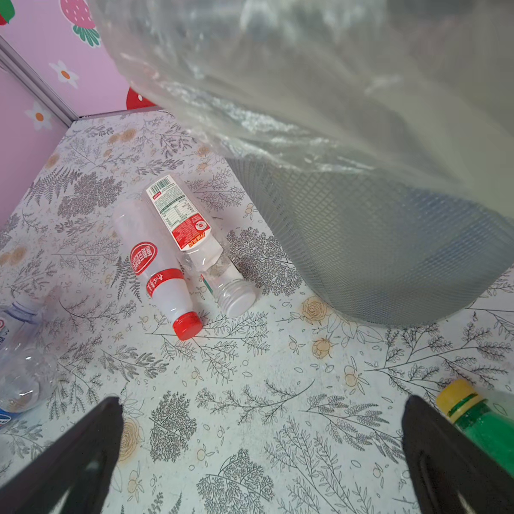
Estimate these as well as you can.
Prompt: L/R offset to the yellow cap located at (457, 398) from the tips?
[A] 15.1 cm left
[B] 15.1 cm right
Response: [B] 15.1 cm right

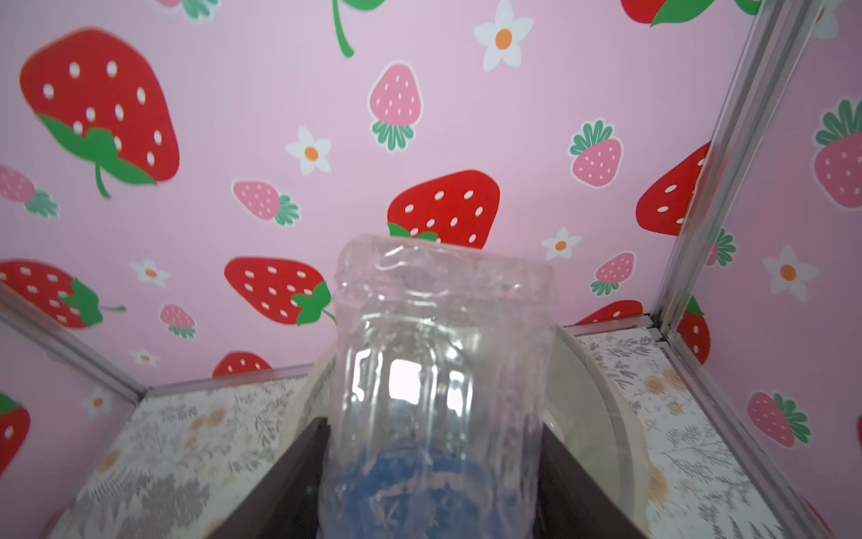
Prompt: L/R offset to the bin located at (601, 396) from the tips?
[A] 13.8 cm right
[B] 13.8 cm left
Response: [A] 13.8 cm right

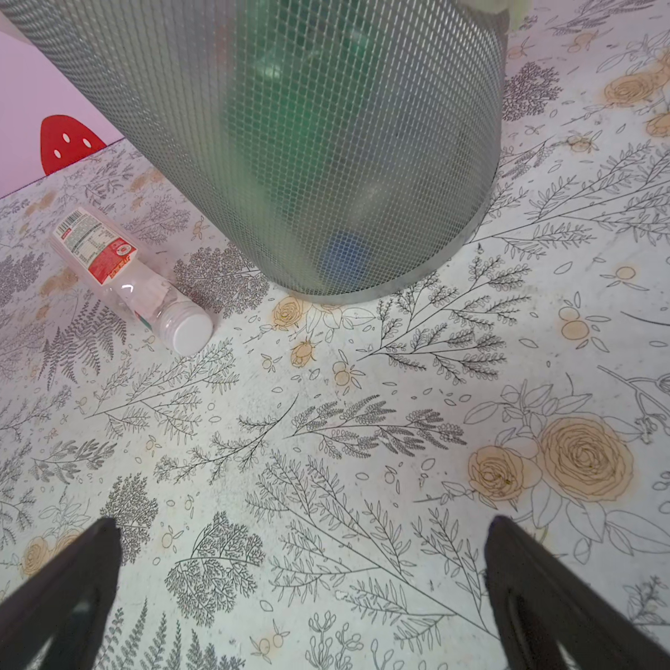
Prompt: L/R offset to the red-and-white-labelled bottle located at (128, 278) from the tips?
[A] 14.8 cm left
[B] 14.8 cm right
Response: [A] 14.8 cm left

